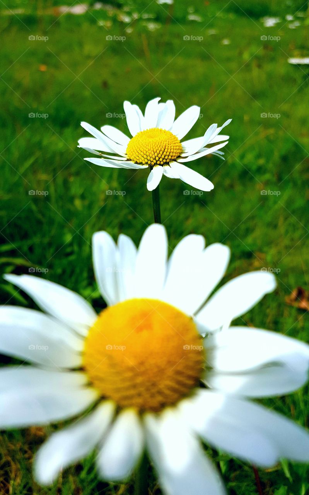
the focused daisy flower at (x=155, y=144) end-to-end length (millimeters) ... 39
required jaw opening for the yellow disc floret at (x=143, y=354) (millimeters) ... 18
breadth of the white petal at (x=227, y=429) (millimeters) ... 5
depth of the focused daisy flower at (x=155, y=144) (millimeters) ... 159
